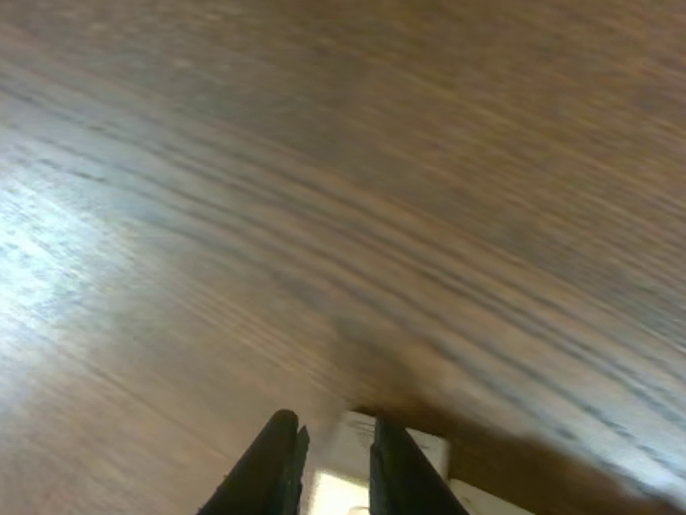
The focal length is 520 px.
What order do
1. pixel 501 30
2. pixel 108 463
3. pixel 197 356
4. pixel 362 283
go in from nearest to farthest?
pixel 501 30 → pixel 362 283 → pixel 197 356 → pixel 108 463

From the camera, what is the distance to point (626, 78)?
0.386ft

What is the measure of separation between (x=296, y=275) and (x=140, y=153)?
0.198 feet

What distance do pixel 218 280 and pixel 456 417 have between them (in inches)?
3.21

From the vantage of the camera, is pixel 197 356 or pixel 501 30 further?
pixel 197 356

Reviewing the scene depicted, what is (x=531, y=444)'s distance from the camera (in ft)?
0.479

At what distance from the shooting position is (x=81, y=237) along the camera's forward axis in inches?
6.59

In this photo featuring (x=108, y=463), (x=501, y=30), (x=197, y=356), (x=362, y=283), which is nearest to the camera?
(x=501, y=30)

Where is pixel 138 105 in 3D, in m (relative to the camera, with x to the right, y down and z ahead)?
(-0.061, -0.045, 0.150)

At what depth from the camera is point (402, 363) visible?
150mm

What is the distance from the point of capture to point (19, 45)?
0.155 metres

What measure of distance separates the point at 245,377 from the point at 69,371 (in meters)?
0.070

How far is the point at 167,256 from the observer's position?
161 mm

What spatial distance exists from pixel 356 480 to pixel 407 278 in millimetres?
54

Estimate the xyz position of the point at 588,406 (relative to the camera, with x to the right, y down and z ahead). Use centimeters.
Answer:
(6.6, 4.0, 13.9)

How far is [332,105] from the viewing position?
0.446ft

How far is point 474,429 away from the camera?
0.490 feet

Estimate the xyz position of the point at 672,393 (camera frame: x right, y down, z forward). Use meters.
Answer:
(0.084, 0.035, 0.133)

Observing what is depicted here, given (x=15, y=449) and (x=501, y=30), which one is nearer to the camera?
(x=501, y=30)

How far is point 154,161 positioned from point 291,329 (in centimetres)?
6.5

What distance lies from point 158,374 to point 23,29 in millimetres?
117

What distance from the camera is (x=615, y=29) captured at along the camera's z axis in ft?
0.379

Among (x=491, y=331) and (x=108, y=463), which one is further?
(x=108, y=463)
